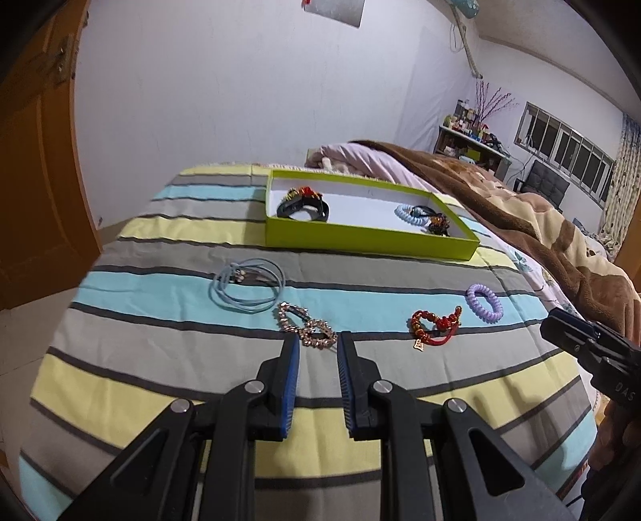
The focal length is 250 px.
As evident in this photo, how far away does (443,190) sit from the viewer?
2.078ft

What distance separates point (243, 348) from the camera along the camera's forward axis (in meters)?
0.158

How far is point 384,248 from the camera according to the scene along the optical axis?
0.862 feet

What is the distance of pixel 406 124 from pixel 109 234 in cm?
218.5

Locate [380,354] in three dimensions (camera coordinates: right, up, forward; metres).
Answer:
(0.047, -0.059, 0.173)

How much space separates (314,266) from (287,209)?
0.302 ft

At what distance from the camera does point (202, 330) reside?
0.161m

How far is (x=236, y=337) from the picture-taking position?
0.537 ft

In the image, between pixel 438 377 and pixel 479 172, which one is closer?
pixel 438 377

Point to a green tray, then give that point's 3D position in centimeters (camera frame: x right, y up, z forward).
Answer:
(373, 239), at (5.9, 3.8, 25.3)

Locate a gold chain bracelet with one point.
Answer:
[307, 329]

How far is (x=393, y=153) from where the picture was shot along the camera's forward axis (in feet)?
2.220

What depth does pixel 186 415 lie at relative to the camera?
0.060m

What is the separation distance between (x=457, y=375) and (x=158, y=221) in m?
0.349

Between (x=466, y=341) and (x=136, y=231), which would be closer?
(x=466, y=341)

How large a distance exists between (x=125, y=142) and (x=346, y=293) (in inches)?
47.04

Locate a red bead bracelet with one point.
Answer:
[435,326]

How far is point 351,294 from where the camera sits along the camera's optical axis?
0.703ft

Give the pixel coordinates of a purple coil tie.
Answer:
(484, 303)

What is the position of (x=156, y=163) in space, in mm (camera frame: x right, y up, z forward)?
(-760, 533, 900)

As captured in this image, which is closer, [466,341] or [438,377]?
[438,377]
